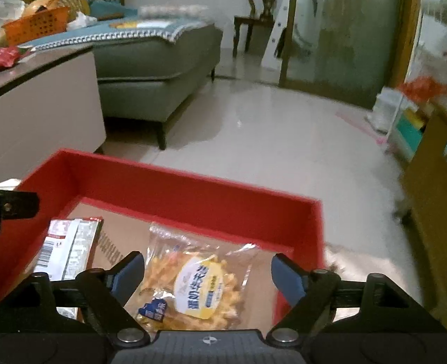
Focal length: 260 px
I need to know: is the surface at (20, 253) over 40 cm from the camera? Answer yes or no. No
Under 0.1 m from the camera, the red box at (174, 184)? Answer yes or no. No
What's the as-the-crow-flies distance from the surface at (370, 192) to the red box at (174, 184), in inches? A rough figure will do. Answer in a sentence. Between the surface at (370, 192) and the red box at (174, 184), the distance is 31 in.
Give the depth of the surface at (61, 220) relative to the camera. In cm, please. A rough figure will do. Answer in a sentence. From the viewpoint of this photo, the surface at (61, 220) is 24 cm away.
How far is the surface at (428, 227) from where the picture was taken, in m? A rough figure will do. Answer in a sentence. The range from the camera to the surface at (428, 227) is 0.47 m.
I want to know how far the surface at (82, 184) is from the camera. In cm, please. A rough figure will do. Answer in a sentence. The camera sees the surface at (82, 184) at a depth of 27 cm.
